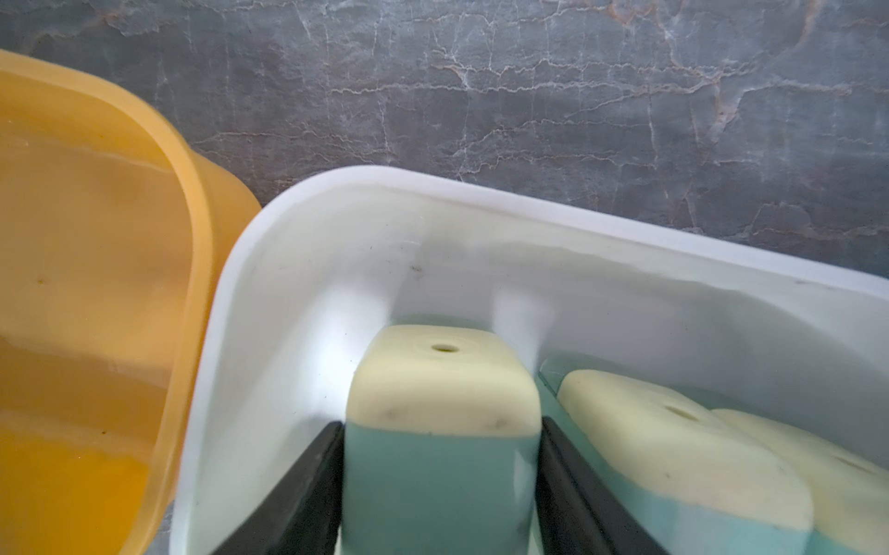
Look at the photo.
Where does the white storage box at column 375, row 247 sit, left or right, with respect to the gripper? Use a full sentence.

The lateral correction needed for the white storage box is to the left.

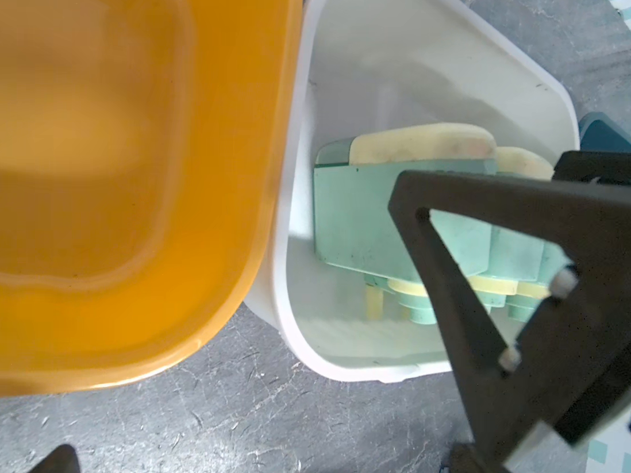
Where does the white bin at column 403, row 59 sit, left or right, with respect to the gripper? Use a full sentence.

The lateral correction needed for the white bin is to the right.

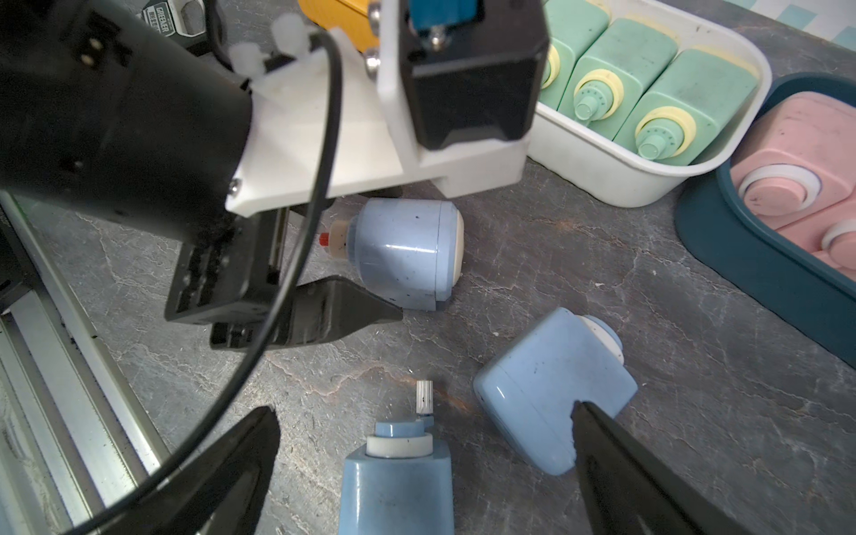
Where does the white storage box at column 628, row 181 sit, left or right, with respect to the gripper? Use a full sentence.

The lateral correction needed for the white storage box is to the right.

